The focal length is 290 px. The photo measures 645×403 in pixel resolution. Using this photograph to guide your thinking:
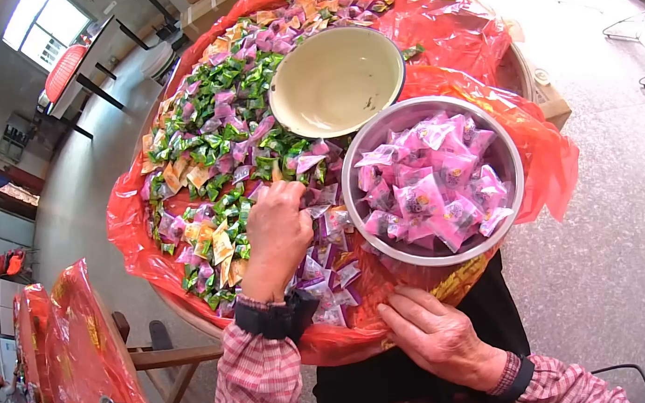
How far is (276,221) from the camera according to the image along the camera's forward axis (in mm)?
301

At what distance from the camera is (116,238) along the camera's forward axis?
0.490 meters

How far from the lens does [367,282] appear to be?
353 millimetres

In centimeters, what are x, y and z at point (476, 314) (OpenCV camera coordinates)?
(22.1, 16.2, 34.9)

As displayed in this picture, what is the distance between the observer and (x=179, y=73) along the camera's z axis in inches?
26.82

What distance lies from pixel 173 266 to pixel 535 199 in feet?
2.032

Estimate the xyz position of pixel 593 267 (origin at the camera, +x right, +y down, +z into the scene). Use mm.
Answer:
(959, 211, 656)

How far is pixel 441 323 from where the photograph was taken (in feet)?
0.834

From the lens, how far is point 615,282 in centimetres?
59.4

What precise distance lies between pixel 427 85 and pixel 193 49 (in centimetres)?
64.9

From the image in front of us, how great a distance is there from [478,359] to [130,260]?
604 millimetres

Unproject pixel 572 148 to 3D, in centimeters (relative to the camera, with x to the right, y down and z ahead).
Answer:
(34.8, -8.8, 28.6)

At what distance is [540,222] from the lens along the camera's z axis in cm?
78.6

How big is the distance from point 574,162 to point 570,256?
0.710 m

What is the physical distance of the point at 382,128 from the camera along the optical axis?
372mm

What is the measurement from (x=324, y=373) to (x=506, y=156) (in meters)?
0.475

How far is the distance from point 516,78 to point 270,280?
0.479 m

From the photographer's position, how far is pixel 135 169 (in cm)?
58.5
